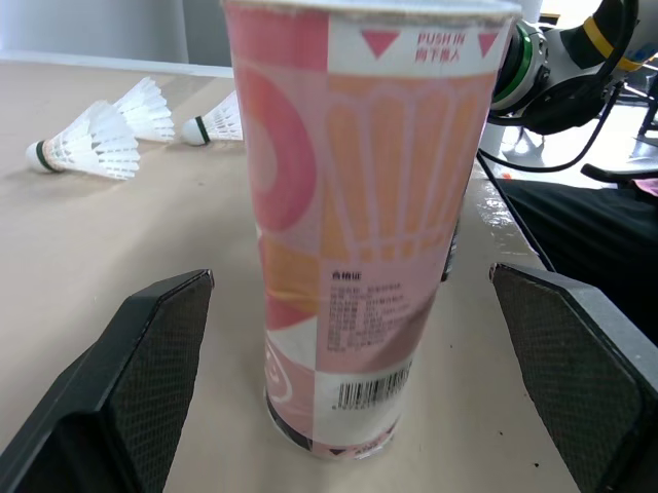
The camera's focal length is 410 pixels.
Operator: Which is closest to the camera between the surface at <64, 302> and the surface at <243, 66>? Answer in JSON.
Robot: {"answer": "surface at <243, 66>"}
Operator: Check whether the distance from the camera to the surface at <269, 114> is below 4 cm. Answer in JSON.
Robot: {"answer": false}
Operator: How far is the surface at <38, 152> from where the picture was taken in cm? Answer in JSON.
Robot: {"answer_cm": 31.1}
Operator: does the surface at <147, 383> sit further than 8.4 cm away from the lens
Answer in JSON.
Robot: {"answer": false}
